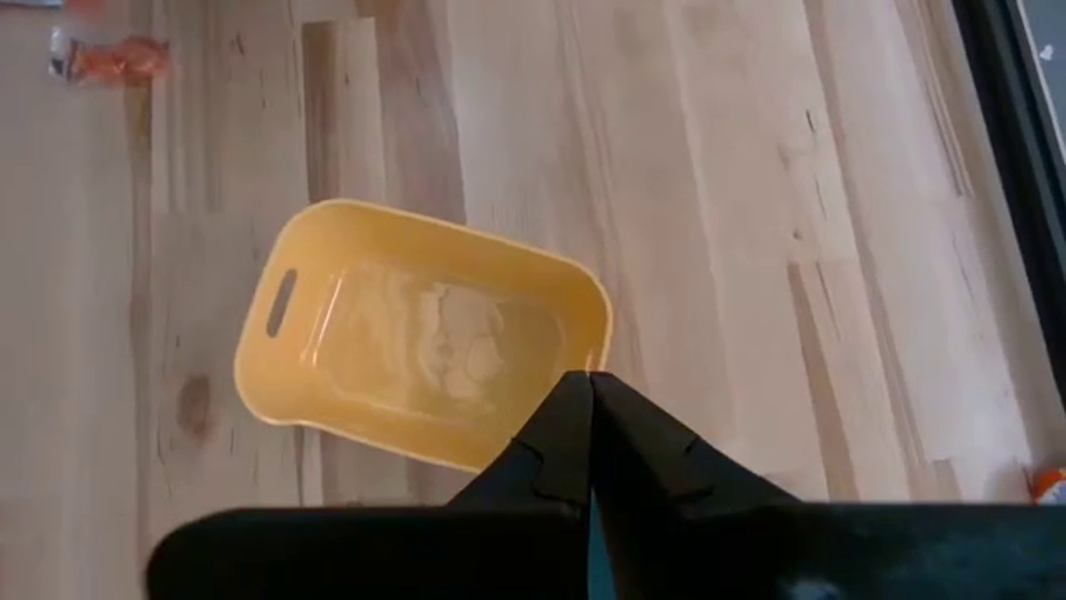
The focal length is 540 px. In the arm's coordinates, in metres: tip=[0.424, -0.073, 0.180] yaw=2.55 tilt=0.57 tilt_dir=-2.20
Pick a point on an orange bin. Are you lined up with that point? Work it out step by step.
Orange bin: at (420, 325)
Where the gripper would land: (556, 405)
Offset right in the image ≈ -0.073 m
Offset up in the image ≈ 0.042 m
Image right, in the arm's axes = (cos(yaw), sin(yaw)) = (cos(2.55), sin(2.55)) = (-0.830, 0.558)
Image up, in the arm's axes = (-sin(yaw), cos(yaw)) = (-0.558, -0.830)
Move = offset right × image right + offset up × image up = -0.073 × (-0.830, 0.558) + 0.042 × (-0.558, -0.830) = (0.037, -0.076) m
Goal = tip + move = (0.424, -0.073) + (0.037, -0.076) = (0.461, -0.149) m
Distance to move = √(0.037² + (-0.076)²) = 0.085 m
Lined up (within 0.02 m)? 0.085 ≥ 0.02, so no
